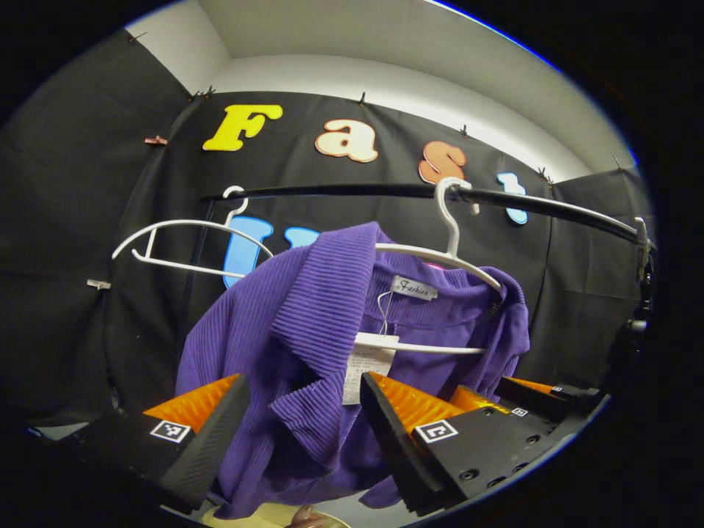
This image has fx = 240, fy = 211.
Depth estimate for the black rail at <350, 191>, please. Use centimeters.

27.2 centimeters

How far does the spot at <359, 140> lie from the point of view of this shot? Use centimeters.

75.7 centimeters

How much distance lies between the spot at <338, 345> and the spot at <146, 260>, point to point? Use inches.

13.6 inches

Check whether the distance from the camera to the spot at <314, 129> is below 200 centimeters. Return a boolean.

true

